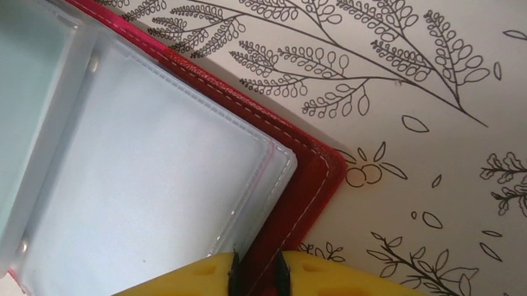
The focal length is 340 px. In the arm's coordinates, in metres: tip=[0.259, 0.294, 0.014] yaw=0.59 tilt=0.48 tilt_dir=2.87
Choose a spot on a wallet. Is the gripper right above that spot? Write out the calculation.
Wallet: at (126, 168)
Where the gripper would land: (259, 266)
Error right in the picture ≈ -0.037 m
Error up in the picture ≈ 0.027 m
Picture right, in the arm's axes = (cos(yaw), sin(yaw)) = (cos(0.59), sin(0.59)) = (0.831, 0.556)
Picture up, in the arm's axes = (-sin(yaw), cos(yaw)) = (-0.556, 0.831)
Move = error right × picture right + error up × picture up = -0.037 × (0.831, 0.556) + 0.027 × (-0.556, 0.831) = (-0.046, 0.002) m
New position = tip + move = (0.259, 0.294) + (-0.046, 0.002) = (0.213, 0.296) m
Length of the move = √((-0.046)² + 0.002²) = 0.046 m
Lined up (within 0.02 m)? 0.046 ≥ 0.02, so no
